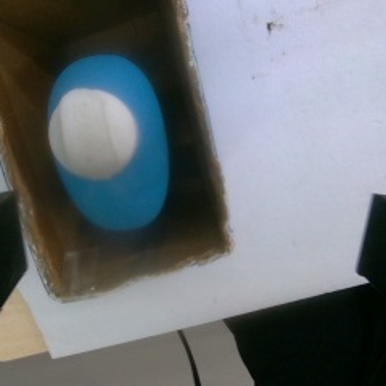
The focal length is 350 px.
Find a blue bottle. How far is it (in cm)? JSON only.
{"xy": [111, 145], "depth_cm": 12.4}
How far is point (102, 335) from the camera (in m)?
0.365
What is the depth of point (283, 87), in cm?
30.5
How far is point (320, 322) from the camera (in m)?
0.472
